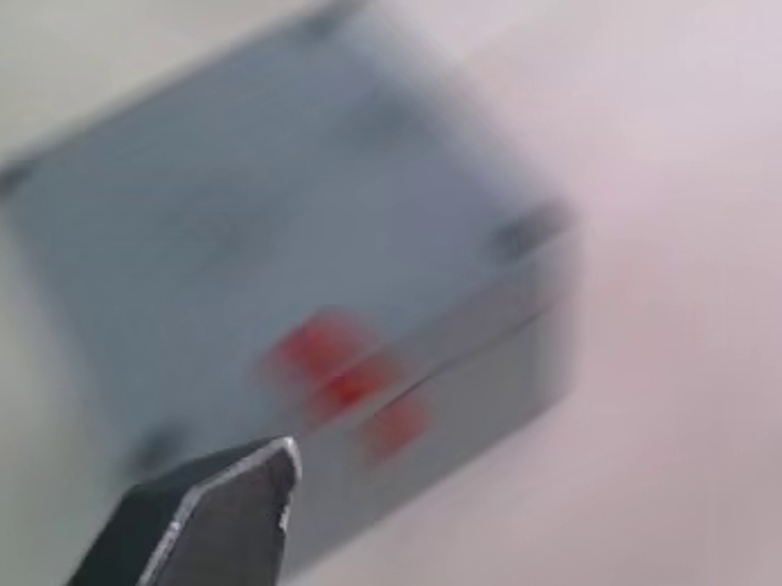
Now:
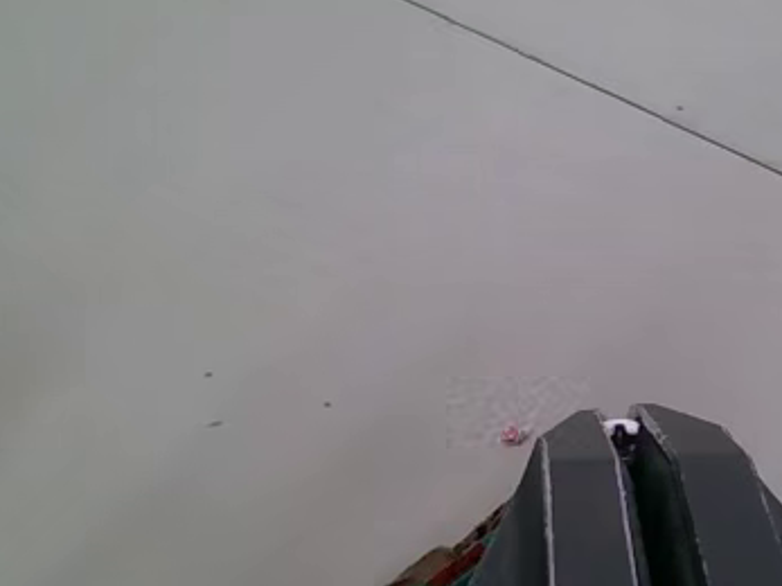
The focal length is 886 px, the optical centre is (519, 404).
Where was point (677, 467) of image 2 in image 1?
on the gripper
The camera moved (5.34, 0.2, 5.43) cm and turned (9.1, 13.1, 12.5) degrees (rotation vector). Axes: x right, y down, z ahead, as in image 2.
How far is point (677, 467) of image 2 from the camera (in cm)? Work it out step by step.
Match in image 1: it moves with the camera, so can't triangulate
Depth ≈ 7.4 cm
